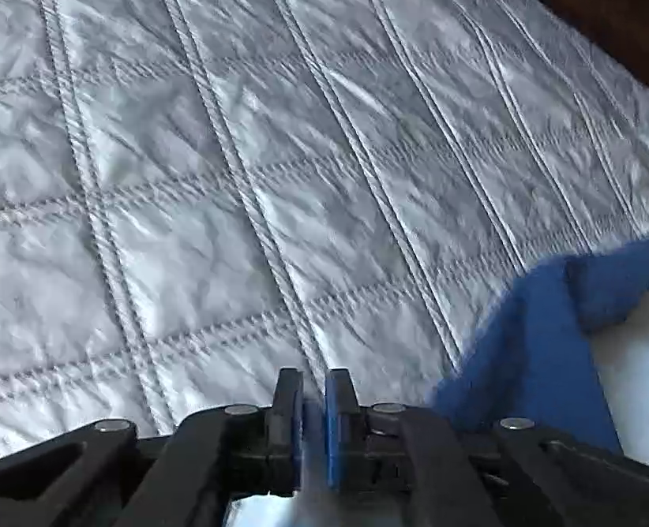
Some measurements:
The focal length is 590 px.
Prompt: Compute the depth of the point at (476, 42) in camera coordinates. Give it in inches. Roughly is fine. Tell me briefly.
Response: Roughly 11 inches.

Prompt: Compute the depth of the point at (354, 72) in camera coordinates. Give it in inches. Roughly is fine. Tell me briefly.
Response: Roughly 9 inches.

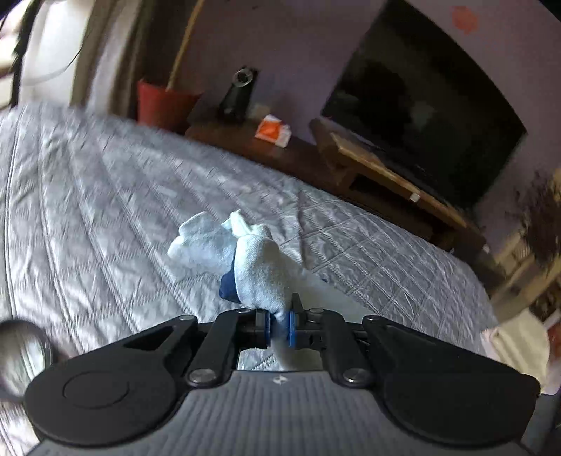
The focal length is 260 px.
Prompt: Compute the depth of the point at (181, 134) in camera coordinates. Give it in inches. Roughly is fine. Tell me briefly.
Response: Roughly 35 inches.

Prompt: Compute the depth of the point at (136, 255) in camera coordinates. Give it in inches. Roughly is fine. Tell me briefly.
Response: Roughly 9 inches.

